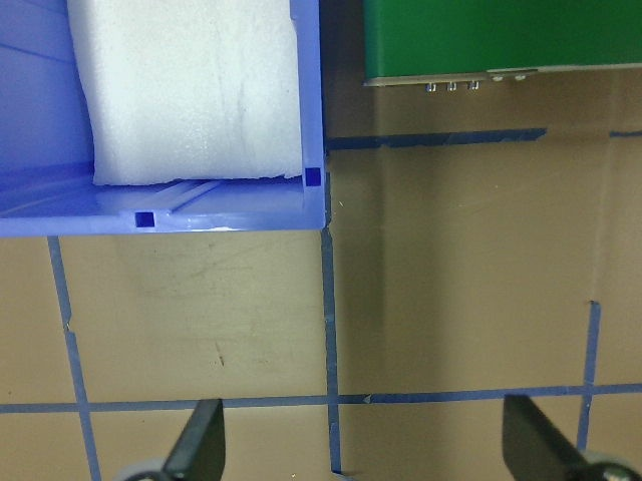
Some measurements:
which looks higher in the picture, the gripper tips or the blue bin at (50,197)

The blue bin at (50,197)

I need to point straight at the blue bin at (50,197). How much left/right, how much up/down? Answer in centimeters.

Left by 19.8cm, up by 7.0cm

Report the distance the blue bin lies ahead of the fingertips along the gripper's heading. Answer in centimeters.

16.0cm

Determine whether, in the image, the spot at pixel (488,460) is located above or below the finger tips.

Below

